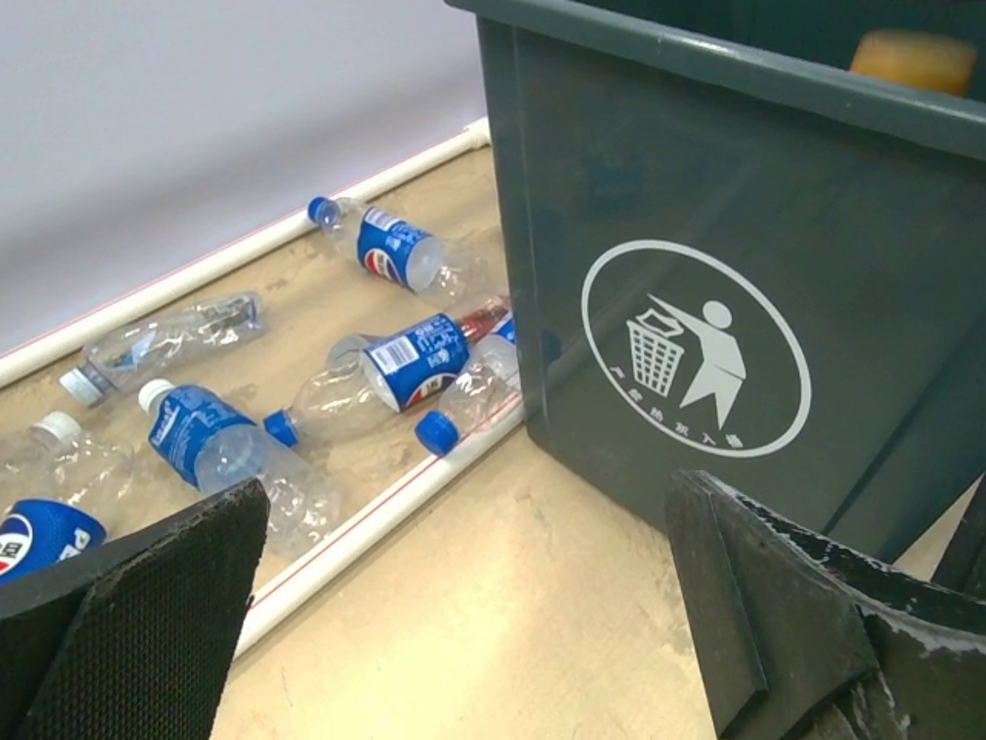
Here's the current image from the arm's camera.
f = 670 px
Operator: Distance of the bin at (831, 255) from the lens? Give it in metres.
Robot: 0.250 metres
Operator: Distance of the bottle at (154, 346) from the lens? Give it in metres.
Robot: 0.612 metres
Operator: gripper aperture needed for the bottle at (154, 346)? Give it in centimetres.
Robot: 5.0 centimetres
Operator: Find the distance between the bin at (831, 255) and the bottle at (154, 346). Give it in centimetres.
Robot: 57.8 centimetres
